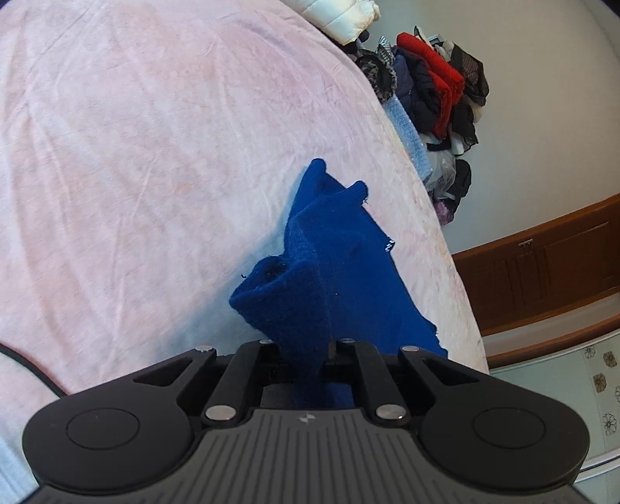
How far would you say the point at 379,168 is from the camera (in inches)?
18.21

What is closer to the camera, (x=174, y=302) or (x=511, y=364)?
(x=174, y=302)

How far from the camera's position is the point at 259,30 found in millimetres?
305

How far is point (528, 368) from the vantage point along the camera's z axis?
112.5cm

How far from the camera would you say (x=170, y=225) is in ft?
0.528

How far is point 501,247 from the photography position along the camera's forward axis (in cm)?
201.1

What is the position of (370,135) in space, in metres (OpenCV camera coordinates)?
(0.113, -0.215, 0.475)

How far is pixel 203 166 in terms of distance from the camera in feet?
0.626

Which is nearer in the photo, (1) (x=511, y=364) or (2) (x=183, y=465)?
(2) (x=183, y=465)

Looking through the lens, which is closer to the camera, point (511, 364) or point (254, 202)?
point (254, 202)

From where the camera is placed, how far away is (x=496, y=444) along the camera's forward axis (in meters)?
0.041

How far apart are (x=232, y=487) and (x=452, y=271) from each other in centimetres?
76.8

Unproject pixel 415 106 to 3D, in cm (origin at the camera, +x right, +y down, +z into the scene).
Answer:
(60.9, -84.2, 137.6)

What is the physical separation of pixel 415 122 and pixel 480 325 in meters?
1.923

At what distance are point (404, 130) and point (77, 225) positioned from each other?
0.927 m

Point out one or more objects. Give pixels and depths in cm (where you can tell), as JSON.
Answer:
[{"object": "wooden cabinet", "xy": [550, 264], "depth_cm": 179.8}, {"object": "pink bed cover", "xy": [155, 155], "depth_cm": 15.9}, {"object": "small blue knitted sweater", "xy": [329, 264]}]

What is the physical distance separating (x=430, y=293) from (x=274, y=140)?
0.393 meters

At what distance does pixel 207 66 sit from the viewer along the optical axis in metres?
0.213
